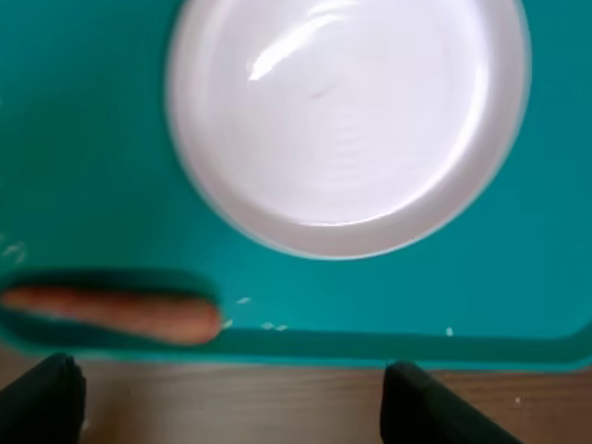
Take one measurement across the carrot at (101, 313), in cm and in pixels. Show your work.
True size: about 12.6 cm
Edge pixels: (1, 305), (220, 324)
Size in the image = sqrt((220 - 1)^2 + (324 - 305)^2) = 220 px
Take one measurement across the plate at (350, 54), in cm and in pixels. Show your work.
True size: about 20.0 cm
Edge pixels: (168, 79), (529, 79)
Size in the image = 529 - 168 = 361 px
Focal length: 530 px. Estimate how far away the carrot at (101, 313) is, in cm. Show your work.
Distance from the camera = focal length * true size / size in the image = 530 * 12.6 / 220 = 30.4 cm
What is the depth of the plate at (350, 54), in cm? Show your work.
Distance from the camera = focal length * true size / size in the image = 530 * 20.0 / 361 = 29.4 cm
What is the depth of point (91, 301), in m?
0.299
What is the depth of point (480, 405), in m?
0.362
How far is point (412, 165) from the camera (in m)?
0.305
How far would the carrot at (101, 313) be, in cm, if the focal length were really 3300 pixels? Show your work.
Distance from the camera = focal length * true size / size in the image = 3300 * 12.6 / 220 = 189.0 cm
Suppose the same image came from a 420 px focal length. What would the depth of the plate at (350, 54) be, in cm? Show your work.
Distance from the camera = focal length * true size / size in the image = 420 * 20.0 / 361 = 23.3 cm
